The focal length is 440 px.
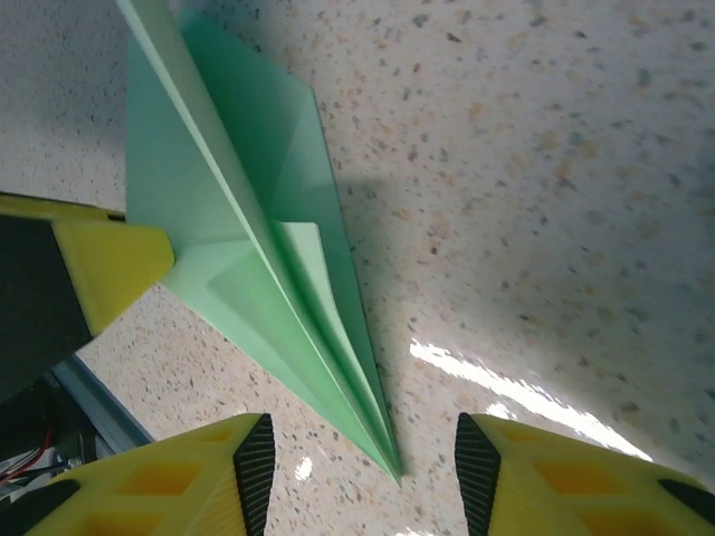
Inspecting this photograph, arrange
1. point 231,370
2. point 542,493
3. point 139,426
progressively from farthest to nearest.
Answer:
point 139,426 → point 231,370 → point 542,493

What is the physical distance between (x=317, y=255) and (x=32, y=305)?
8.1 centimetres

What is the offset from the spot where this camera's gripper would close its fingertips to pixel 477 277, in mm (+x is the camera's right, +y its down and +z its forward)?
(30, -33, 22)

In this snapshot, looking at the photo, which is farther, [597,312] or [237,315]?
[237,315]

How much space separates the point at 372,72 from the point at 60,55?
272 mm

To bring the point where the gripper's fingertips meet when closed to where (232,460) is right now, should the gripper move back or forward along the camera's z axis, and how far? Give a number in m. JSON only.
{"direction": "back", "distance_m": 0.024}

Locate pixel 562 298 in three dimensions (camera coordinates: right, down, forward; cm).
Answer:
(4.8, 0.6, 10.2)

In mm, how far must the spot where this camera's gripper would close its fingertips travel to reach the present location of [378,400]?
48

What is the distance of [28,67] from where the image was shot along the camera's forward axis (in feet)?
1.104

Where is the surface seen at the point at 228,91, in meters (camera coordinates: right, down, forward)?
(-0.050, -0.069, 0.166)

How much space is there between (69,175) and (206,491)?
328 mm

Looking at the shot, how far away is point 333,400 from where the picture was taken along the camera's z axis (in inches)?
5.93

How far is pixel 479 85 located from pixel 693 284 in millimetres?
64

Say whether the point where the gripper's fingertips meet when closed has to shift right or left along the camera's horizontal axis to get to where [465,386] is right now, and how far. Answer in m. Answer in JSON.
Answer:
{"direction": "right", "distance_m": 0.028}

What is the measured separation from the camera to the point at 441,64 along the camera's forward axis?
0.369 feet

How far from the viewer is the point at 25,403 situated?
393mm

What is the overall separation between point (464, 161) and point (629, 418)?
0.234ft

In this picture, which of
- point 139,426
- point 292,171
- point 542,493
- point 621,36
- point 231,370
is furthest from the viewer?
point 139,426

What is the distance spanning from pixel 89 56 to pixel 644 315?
30.9 cm

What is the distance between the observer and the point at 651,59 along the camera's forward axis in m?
0.084

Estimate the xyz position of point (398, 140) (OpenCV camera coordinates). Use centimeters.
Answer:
(1.1, -3.8, 12.5)

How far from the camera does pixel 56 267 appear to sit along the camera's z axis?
123 millimetres

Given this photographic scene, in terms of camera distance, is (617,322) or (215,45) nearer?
(617,322)

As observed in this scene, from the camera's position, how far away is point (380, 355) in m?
0.142

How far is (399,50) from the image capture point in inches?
4.73

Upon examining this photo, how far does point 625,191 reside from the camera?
0.090m

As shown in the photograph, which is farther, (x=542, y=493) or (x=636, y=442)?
(x=636, y=442)
